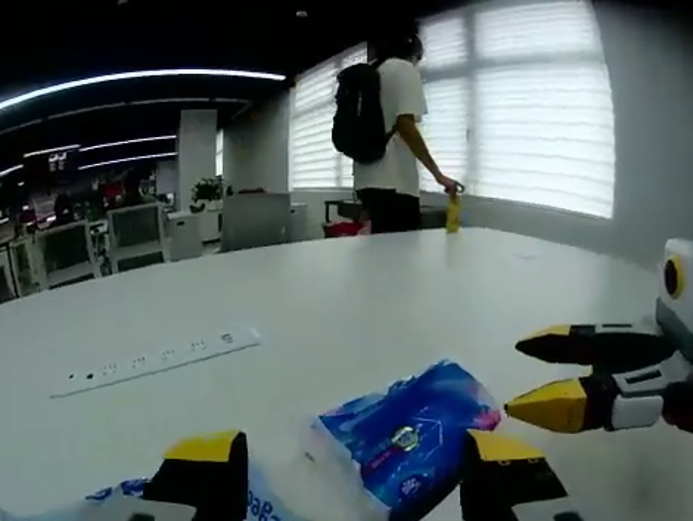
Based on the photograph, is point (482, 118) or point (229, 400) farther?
point (482, 118)

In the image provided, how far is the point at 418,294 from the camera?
56.7 cm

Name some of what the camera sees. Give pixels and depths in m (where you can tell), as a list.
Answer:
- backpack [359,114]
- white table [382,285]: 0.620 m
- power strip [159,357]: 0.330 m

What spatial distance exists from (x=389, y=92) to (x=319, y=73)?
317.0 centimetres

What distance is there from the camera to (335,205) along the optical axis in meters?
3.131

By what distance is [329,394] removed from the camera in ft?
0.927

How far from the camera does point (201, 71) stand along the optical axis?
10.589 ft

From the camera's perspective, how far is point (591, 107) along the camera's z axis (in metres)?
1.338

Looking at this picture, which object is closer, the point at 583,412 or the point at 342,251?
the point at 583,412

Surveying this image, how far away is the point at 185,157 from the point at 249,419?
608.7cm

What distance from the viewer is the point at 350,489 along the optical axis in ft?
0.564

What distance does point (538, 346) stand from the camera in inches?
7.57

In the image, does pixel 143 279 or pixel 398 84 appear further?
pixel 398 84

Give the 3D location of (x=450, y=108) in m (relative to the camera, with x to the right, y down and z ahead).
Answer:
(0.844, -1.289, 2.293)

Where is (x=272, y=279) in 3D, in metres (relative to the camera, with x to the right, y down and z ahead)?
(-0.158, 0.039, 0.652)

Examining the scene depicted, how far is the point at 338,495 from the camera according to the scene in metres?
0.167

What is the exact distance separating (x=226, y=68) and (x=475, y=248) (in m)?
4.051

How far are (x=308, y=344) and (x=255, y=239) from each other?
74.10 inches
